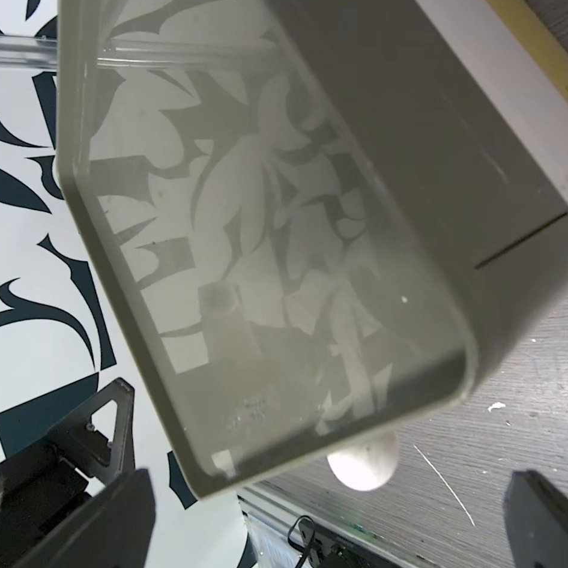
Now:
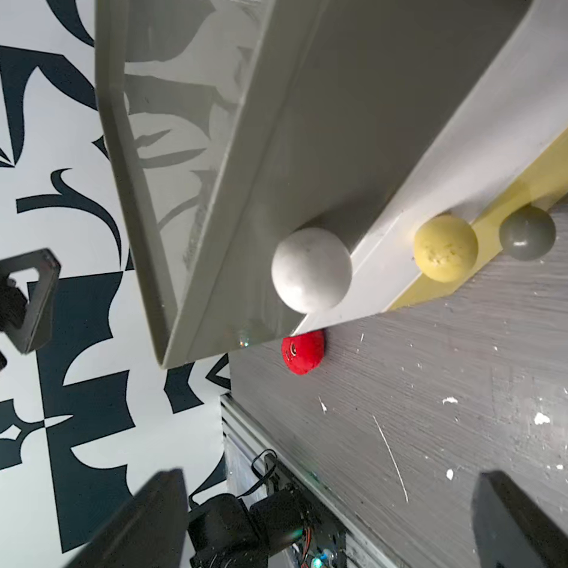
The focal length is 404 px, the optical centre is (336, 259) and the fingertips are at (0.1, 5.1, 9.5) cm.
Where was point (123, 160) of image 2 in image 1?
[101, 247]
